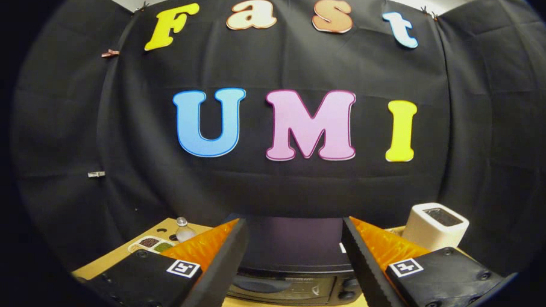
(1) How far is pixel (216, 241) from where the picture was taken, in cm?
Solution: About 11.0 centimeters.
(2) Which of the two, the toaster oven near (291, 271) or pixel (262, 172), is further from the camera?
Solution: Pixel (262, 172) is the farther one.
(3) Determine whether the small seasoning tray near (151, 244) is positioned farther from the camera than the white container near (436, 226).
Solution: Yes
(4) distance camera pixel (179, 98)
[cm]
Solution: The depth is 76.1 centimeters.
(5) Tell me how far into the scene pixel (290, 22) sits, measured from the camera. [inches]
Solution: I'd say 26.7 inches.
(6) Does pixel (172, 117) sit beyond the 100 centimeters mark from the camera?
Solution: No
